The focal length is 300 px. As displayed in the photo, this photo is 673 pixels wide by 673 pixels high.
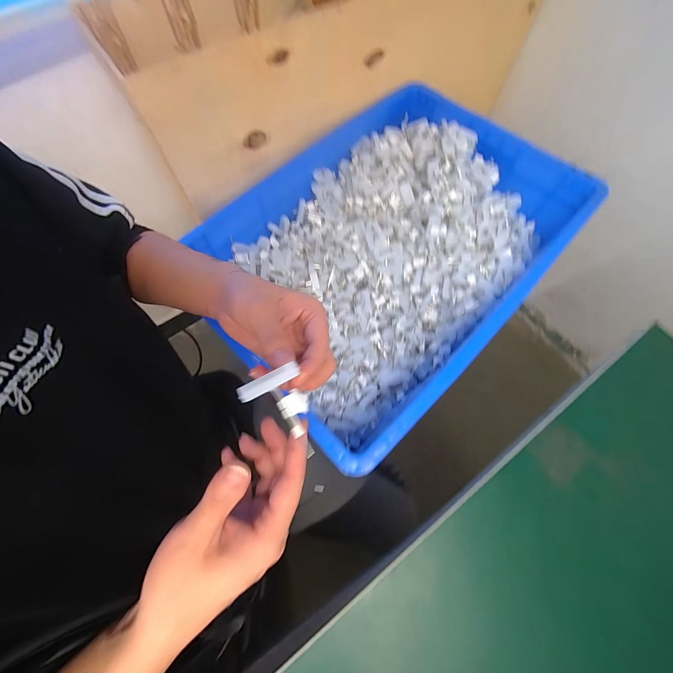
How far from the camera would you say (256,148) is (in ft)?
1.628

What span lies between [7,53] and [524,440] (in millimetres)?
840

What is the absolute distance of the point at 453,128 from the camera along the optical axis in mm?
510

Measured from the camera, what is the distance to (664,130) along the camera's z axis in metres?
0.637

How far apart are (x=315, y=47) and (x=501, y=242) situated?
40.5 cm

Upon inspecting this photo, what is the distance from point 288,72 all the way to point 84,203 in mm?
341

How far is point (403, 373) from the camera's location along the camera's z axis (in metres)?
0.544

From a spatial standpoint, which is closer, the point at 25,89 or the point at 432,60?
the point at 25,89

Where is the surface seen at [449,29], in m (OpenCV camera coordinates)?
(0.198, -0.539, 0.524)

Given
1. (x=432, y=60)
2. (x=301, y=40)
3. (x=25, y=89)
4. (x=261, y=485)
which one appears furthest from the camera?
(x=432, y=60)

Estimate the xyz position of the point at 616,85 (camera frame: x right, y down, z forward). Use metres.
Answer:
(0.598, -0.538, 0.638)

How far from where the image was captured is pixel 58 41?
16.58 inches

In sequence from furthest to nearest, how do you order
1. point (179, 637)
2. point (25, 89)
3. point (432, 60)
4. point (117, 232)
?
1. point (432, 60)
2. point (25, 89)
3. point (117, 232)
4. point (179, 637)

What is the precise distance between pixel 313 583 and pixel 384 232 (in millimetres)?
602

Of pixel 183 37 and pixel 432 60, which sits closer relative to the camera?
pixel 183 37

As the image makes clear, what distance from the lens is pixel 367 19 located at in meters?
0.438

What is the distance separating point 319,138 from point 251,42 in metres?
0.174

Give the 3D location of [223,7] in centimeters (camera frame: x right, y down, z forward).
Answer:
(-17.5, -51.2, 46.4)

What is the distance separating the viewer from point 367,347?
0.567 meters

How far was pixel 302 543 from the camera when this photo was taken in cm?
50.5

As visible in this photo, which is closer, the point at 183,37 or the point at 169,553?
the point at 169,553

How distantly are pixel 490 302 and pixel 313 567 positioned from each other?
516 mm

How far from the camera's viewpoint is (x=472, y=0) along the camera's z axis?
1.667ft
